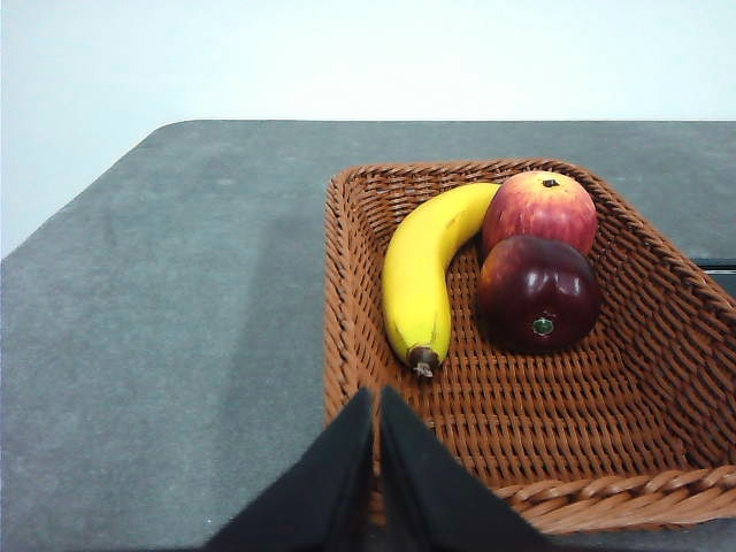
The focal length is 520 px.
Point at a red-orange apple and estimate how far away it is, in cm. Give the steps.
Pixel: (539, 209)
Edge pixels: (487, 212), (596, 212)
Apparent size = 596 - 487 = 109 px
Actual size ~ 6.6 cm
Distance = focal length * actual size / apparent size = 520 * 6.6 / 109 = 31.5 cm
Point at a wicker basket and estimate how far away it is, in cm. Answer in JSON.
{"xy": [346, 299], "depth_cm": 24.6}
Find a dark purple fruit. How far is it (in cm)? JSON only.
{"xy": [539, 293], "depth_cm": 27.0}
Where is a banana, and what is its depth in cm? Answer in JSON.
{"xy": [421, 269], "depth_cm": 29.9}
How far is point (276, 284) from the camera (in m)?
0.374
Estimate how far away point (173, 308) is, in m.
0.350
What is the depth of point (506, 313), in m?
0.279
